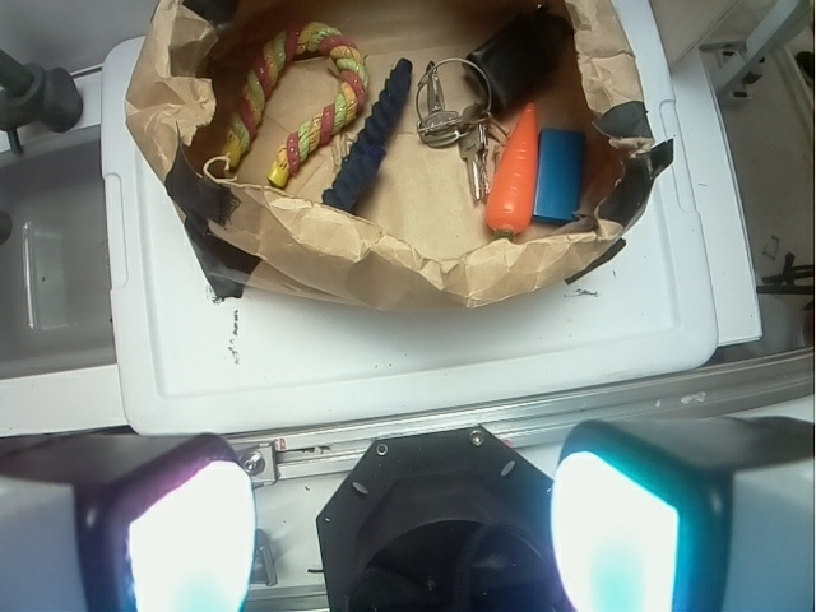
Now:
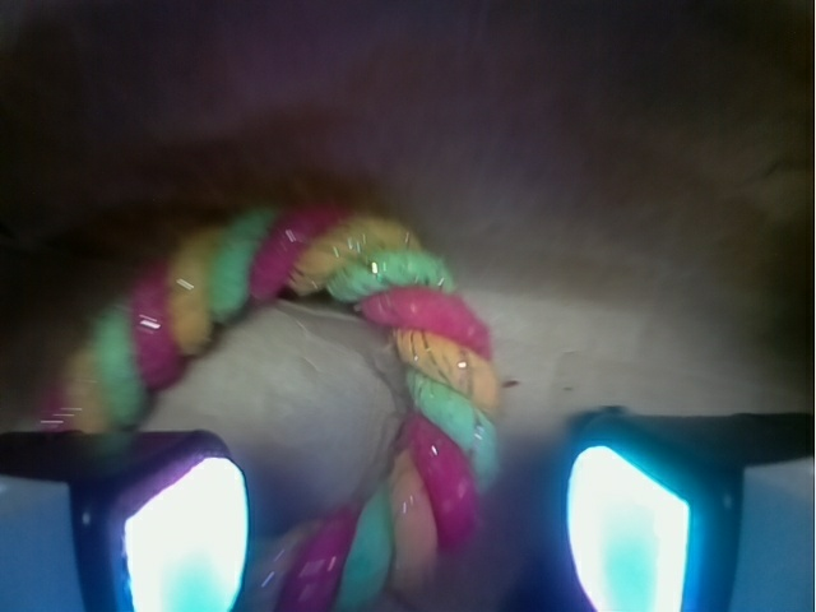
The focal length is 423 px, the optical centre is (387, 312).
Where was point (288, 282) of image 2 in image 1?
[296, 52]
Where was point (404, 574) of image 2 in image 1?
[349, 109]
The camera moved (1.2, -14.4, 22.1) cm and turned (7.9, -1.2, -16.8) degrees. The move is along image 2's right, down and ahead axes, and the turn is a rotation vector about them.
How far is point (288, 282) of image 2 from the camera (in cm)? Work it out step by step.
In image 1: (296, 52)
Lens distortion: too large to triangulate
Depth: about 8.5 cm
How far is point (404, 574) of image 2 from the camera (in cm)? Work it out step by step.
In image 1: (349, 109)
Lens distortion: too large to triangulate
Depth: about 7.2 cm
